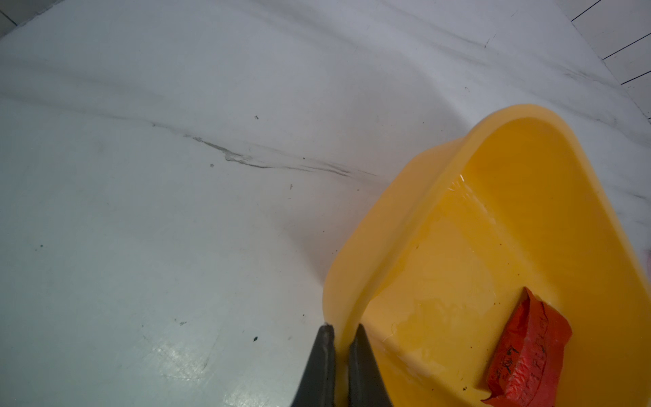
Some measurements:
| the point at (x=298, y=213) camera depth | 16.7 cm. |
| depth at the point at (x=155, y=243) | 14.0 cm. |
| the point at (x=232, y=199) distance to camera | 15.5 cm. |
